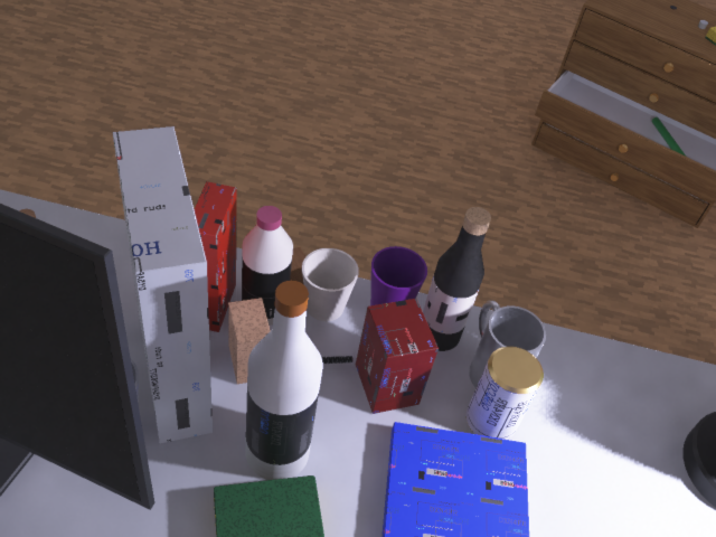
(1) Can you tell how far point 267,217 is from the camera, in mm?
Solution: I'd estimate 936 millimeters.
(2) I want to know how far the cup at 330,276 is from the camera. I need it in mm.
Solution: The camera is 1084 millimeters from the cup at 330,276.
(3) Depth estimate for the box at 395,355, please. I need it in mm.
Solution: About 895 millimeters from the camera.
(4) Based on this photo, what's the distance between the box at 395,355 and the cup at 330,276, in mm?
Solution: 223 millimeters or so.
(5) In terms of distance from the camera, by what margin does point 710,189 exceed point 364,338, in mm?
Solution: It's 1404 millimeters deeper.
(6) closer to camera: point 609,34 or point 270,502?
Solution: Pretty sure it's point 270,502.
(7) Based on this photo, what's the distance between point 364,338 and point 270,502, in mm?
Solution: About 228 millimeters apart.
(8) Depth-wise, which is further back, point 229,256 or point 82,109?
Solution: Point 82,109 is the farther one.
